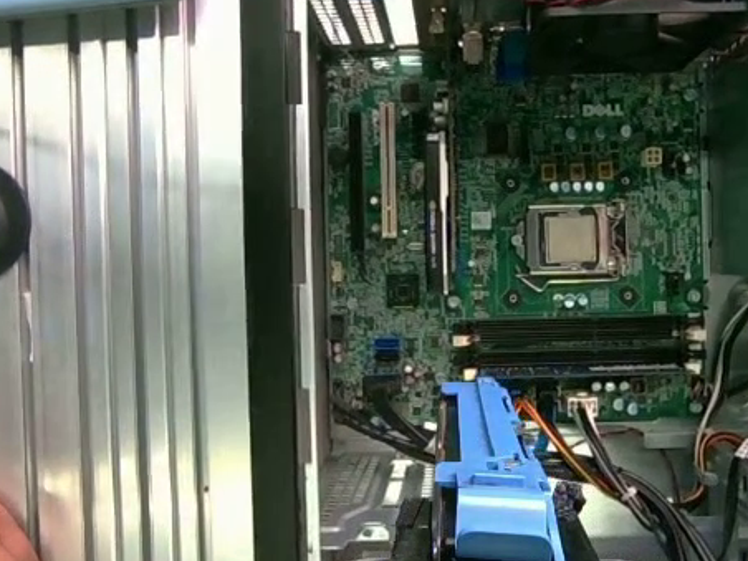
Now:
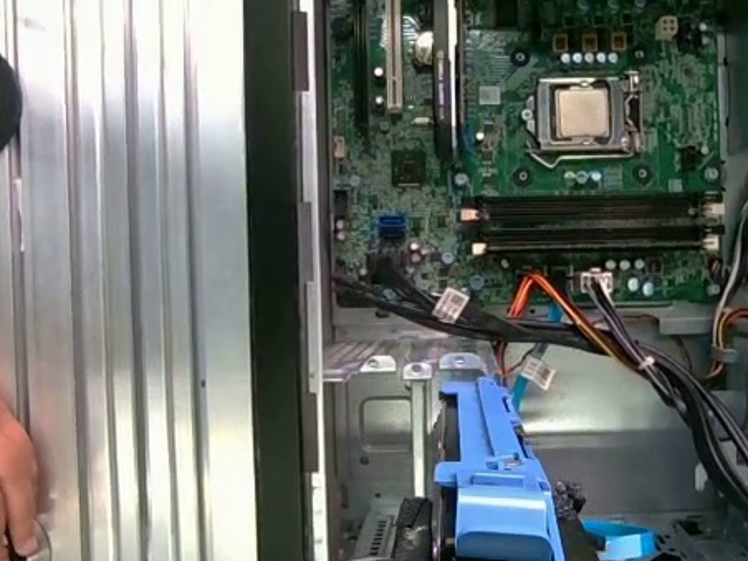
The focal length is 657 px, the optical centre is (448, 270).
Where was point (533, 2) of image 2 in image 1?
[523, 129]
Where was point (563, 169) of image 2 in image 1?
[552, 292]
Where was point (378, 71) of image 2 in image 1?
[373, 200]
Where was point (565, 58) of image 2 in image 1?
[553, 186]
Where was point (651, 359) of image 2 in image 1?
[633, 490]
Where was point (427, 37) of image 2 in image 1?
[420, 165]
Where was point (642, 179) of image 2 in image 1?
[628, 301]
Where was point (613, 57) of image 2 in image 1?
[600, 185]
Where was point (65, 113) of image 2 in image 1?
[72, 233]
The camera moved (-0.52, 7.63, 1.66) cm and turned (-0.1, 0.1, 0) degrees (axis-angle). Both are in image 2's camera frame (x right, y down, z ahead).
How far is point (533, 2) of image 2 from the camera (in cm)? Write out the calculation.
Match in image 1: (523, 129)
Lens distortion: small
Corrected for the turn = (523, 129) rotated by (0.1, -0.1, 0) degrees = (522, 128)
Disparity in y = 128 − 2 = 126 px
Pixels from centre = 128 − 270 = -142 px
Depth = (focal length × move down − pixels from centre × move ahead) ÷ disparity = (657 × 7.63 − (-142) × 1.66) ÷ 126 = (5012.91 − (-235.72)) ÷ 126 = 5248.63 ÷ 126 = 41.7 cm
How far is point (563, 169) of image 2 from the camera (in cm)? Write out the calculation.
Match in image 1: (552, 292)
Lens distortion: small
Corrected for the turn = (552, 292) rotated by (0.1, -0.1, 0) degrees = (551, 291)
Disparity in y = 291 − 169 = 122 px
Pixels from centre = 291 − 270 = 21 px
Depth = (focal length × move down − pixels from centre × move ahead) ÷ disparity = (657 × 7.63 − 21 × 1.66) ÷ 122 = (5012.91 − 34.86) ÷ 122 = 4978.05 ÷ 122 = 40.8 cm
